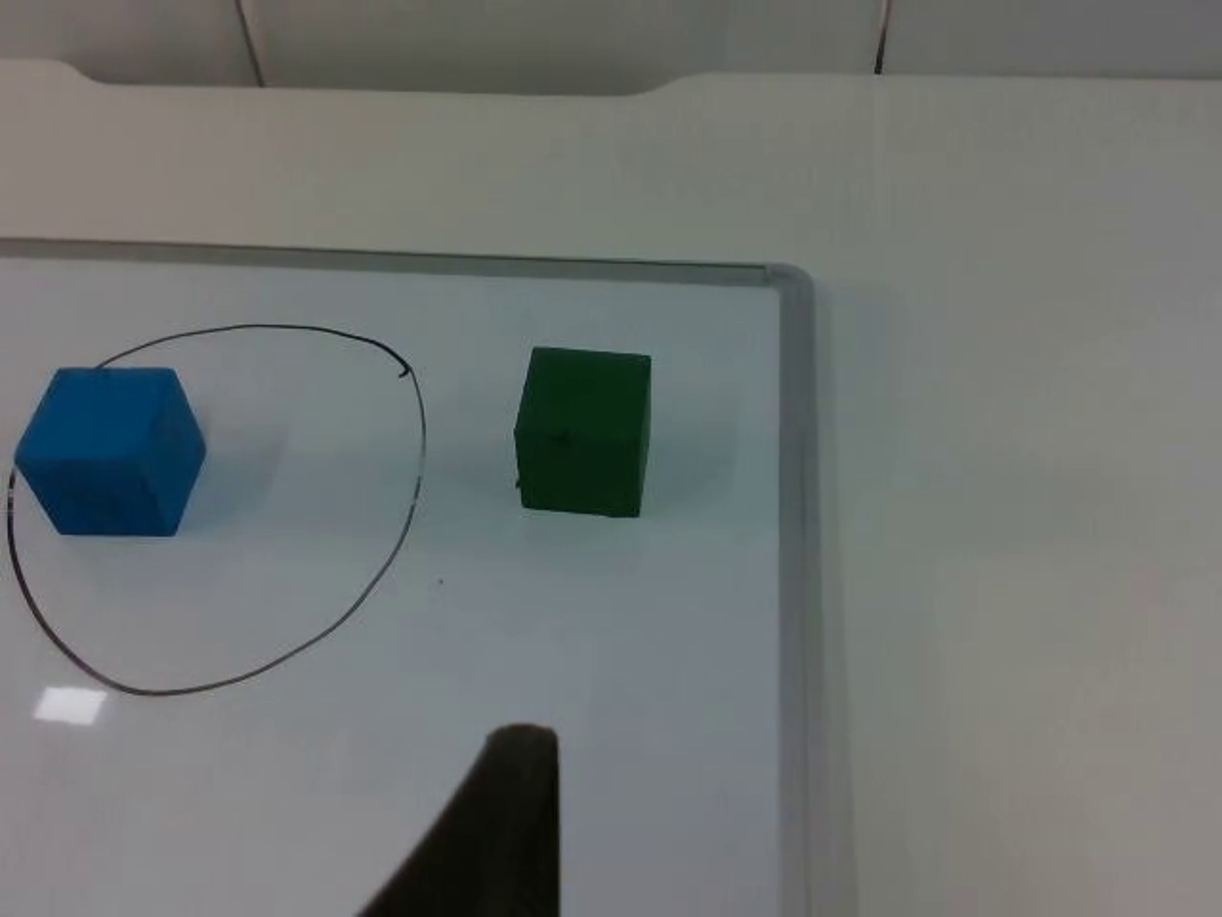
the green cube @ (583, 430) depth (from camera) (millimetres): 449
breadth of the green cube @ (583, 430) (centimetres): 5
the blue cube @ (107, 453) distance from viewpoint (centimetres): 45
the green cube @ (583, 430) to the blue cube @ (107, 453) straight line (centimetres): 18
